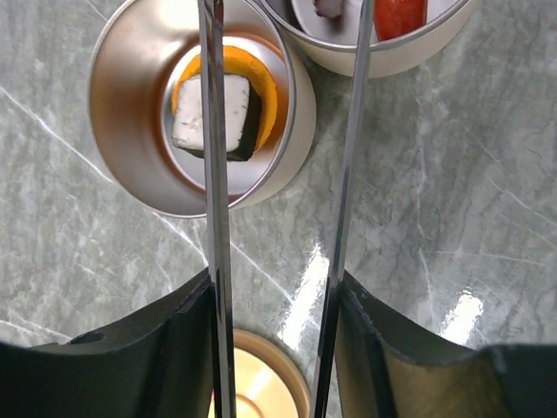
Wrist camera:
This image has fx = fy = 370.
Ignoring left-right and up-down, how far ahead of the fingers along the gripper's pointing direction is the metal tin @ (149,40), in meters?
Close to 0.132 meters.
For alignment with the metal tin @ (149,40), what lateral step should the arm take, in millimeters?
It's 77 millimeters left.
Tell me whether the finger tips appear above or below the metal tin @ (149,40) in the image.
The finger tips appear below the metal tin @ (149,40) in the image.
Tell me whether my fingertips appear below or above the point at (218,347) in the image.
In the image, the fingertips are above the point at (218,347).
